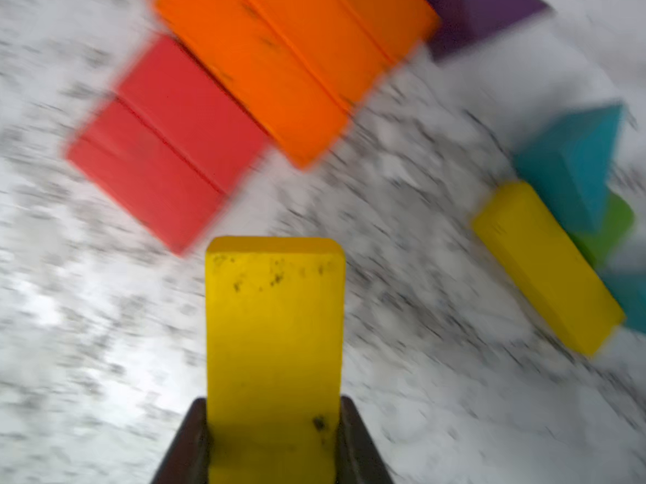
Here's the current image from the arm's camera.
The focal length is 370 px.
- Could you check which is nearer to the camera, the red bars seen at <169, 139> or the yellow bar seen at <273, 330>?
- The yellow bar sits closer.
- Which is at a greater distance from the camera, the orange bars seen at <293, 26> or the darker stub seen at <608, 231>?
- Looks like the darker stub.
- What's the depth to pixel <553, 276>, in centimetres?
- I'd say 20 centimetres.
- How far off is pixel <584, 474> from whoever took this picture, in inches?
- Maybe 10 inches.
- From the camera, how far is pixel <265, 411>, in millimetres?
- Around 81 millimetres.
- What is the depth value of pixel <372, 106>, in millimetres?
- Pixel <372, 106> sits about 177 millimetres away.
